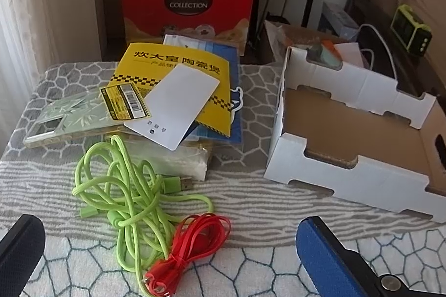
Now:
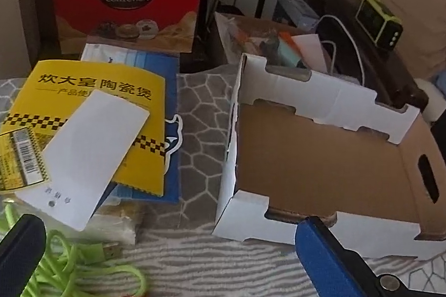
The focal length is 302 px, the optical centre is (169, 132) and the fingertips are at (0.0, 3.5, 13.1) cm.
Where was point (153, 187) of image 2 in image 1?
[223, 129]
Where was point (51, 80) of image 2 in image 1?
[144, 55]
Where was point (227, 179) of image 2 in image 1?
[276, 131]
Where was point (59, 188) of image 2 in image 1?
[157, 122]
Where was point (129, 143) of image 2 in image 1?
[206, 98]
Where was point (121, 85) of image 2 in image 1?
[198, 62]
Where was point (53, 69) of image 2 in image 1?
[144, 48]
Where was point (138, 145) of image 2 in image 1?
[212, 101]
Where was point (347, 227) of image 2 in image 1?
[365, 171]
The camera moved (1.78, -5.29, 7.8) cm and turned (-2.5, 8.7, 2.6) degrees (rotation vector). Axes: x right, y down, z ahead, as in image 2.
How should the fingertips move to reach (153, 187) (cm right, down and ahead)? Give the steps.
Same point in image 1: (223, 129)
Lens distortion: small
With the camera's turn undone = (223, 129) rotated by (2.5, -8.7, -2.6) degrees = (176, 115)
Parallax in y = 115 - 187 = -72 px
Pixels from centre = 115 - 132 = -17 px
Depth = (focal length * move down - pixels from centre * move ahead) / parallax = (302 * (-5.29) - (-17) * 7.8) / (-72) = (-1597.58 - (-132.6)) / (-72) = -1464.98 / (-72) = 20.3 cm
Right of the camera = (x - centre x) * depth / focal length = (153 - 169) * 20.3 / 302 = -1.1 cm
Down from the camera = (y - centre y) * depth / focal length = (187 - 132) * 20.3 / 302 = 3.7 cm
From the fingertips = (right, down, depth) - fingertips = (-1.1, 3.7, 20.3) - (0.0, 3.5, 13.1) = (-1.1, 0.2, 7.2) cm
Would the fingertips close on that exact spot? no
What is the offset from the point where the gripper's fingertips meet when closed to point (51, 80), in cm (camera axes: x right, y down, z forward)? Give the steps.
Same point in image 1: (144, 55)
Lens distortion: too large to triangulate
Estimated depth: about 23.7 cm
Right of the camera: about -9.9 cm
Down from the camera: about -4.4 cm
From the fingertips = (right, down, depth) - fingertips = (-9.9, -4.4, 23.7) - (0.0, 3.5, 13.1) = (-9.9, -7.9, 10.6) cm
Would the fingertips close on that exact spot? no
